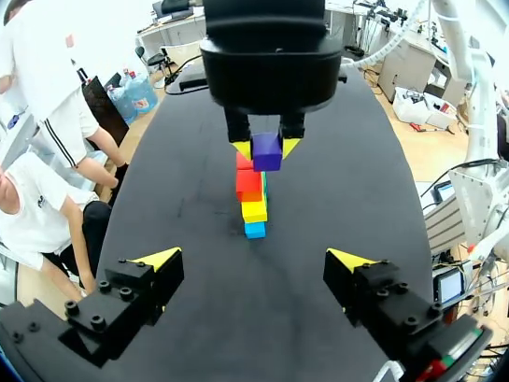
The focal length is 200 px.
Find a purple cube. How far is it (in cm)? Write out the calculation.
Pixel: (267, 156)
Endpoints: (267, 133), (267, 170)
Span in the image = 170 - 133 = 37 px
Actual span ≈ 4.2 cm
Depth = focal length * actual span / span in the image = 200 * 4.2 / 37 = 22.7 cm
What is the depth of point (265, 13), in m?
0.07
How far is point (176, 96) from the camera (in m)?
0.57
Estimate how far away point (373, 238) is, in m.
0.29
